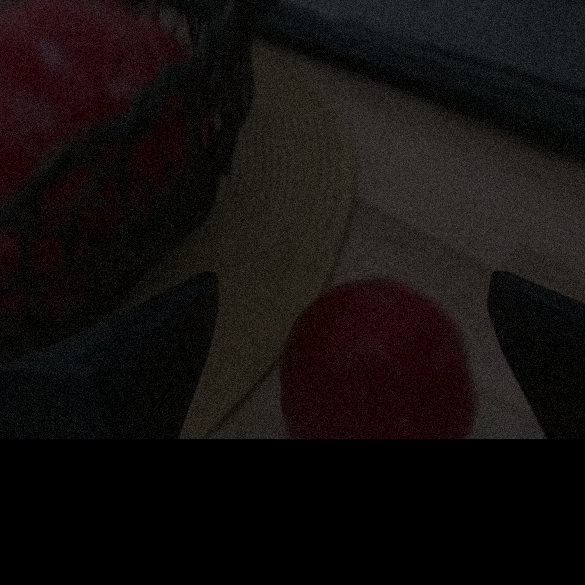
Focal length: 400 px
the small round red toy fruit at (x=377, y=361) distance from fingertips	25 mm
